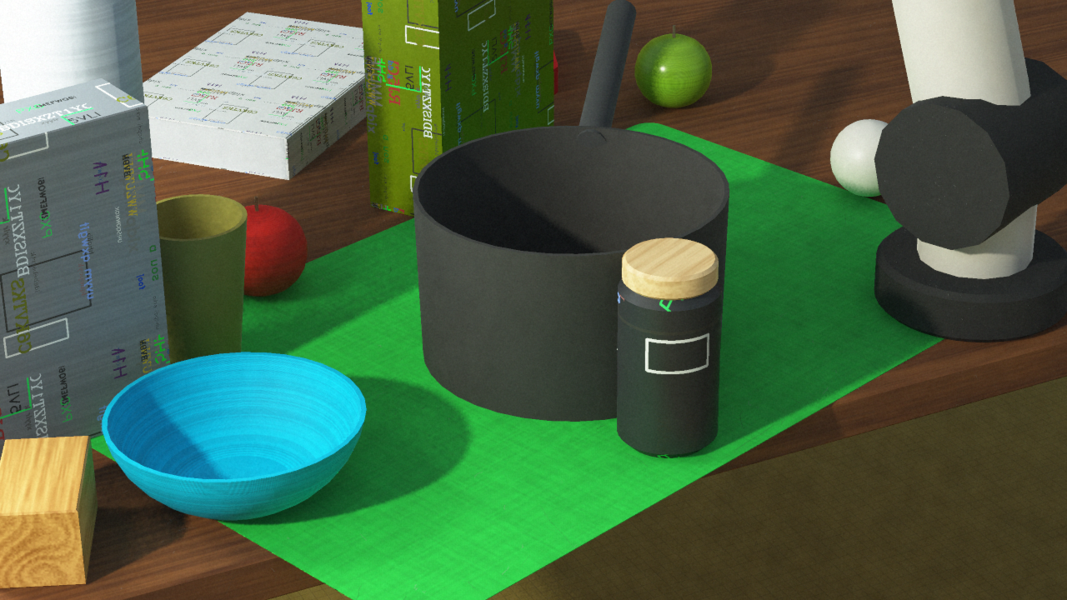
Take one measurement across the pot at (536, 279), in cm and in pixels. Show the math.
Real size ≈ 22.7 cm
Endpoints: (430, 373), (689, 146)
Apparent size = √((689 − 430)² + (373 − 146)²) = 344 px
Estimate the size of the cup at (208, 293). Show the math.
Real size ≈ 10.4 cm
Endpoints: (200, 194), (214, 354)
Apparent size = √((214 − 200)² + (354 − 194)²) = 161 px
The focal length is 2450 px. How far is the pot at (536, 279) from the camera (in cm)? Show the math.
Depth = focal length × real size ÷ apparent size = 2450 × 22.7 ÷ 344 = 161.7 cm
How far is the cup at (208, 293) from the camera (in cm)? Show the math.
Depth = focal length × real size ÷ apparent size = 2450 × 10.4 ÷ 161 = 158.3 cm
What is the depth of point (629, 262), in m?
1.432
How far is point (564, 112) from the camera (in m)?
1.957
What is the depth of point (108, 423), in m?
1.418
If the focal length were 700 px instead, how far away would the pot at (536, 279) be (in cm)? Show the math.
Depth = focal length × real size ÷ apparent size = 700 × 22.7 ÷ 344 = 46.2 cm
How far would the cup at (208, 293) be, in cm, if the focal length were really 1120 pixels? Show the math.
Depth = focal length × real size ÷ apparent size = 1120 × 10.4 ÷ 161 = 72.3 cm
